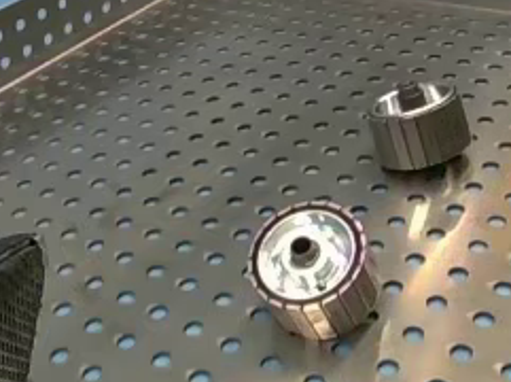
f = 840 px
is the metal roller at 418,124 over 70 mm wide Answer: no
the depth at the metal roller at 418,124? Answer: 30.1 cm
